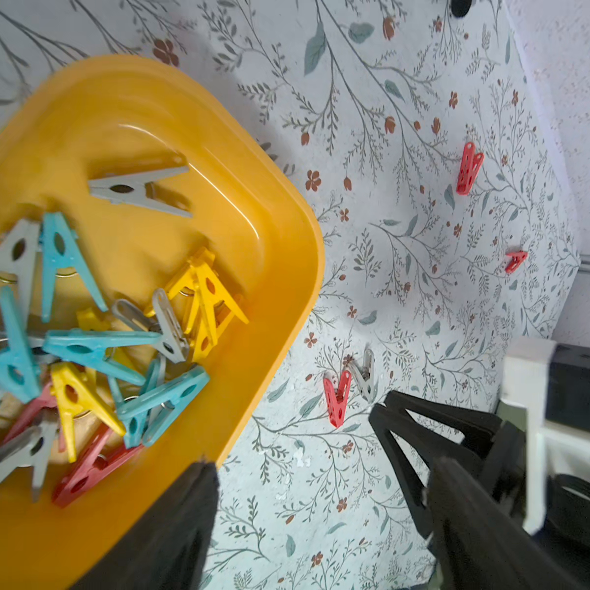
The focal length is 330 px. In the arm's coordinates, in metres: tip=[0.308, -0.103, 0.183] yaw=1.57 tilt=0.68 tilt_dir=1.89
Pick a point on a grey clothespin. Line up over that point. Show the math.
Grey clothespin: pixel (129, 189)
Where the gripper would land: (176, 314)
Offset right in the picture ≈ -0.017 m
Offset up in the picture ≈ 0.078 m
Picture right, in the arm's axes = (cos(yaw), sin(yaw)) = (cos(1.57), sin(1.57)) = (0.001, 1.000)
Picture up, in the arm's axes = (-sin(yaw), cos(yaw)) = (-1.000, 0.001)
Move = offset right × picture right + offset up × picture up = -0.017 × (0.001, 1.000) + 0.078 × (-1.000, 0.001) = (-0.078, -0.017) m
Goal = tip + move = (0.308, -0.103) + (-0.078, -0.017) = (0.230, -0.120) m
Length of the move = √((-0.078)² + (-0.017)²) = 0.080 m
Lined up before the move (within 0.02 m)? 0.080 ≥ 0.02, so no
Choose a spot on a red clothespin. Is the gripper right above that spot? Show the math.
Red clothespin: pixel (470, 166)
Where the gripper would land: (176, 314)
Offset right in the picture ≈ 0.353 m
Offset up in the picture ≈ 0.105 m
Picture right, in the arm's axes = (cos(yaw), sin(yaw)) = (cos(1.57), sin(1.57)) = (0.001, 1.000)
Picture up, in the arm's axes = (-sin(yaw), cos(yaw)) = (-1.000, 0.001)
Move = offset right × picture right + offset up × picture up = 0.353 × (0.001, 1.000) + 0.105 × (-1.000, 0.001) = (-0.105, 0.353) m
Goal = tip + move = (0.308, -0.103) + (-0.105, 0.353) = (0.203, 0.250) m
Length of the move = √((-0.105)² + 0.353²) = 0.368 m
Lined up (within 0.02 m)? 0.368 ≥ 0.02, so no
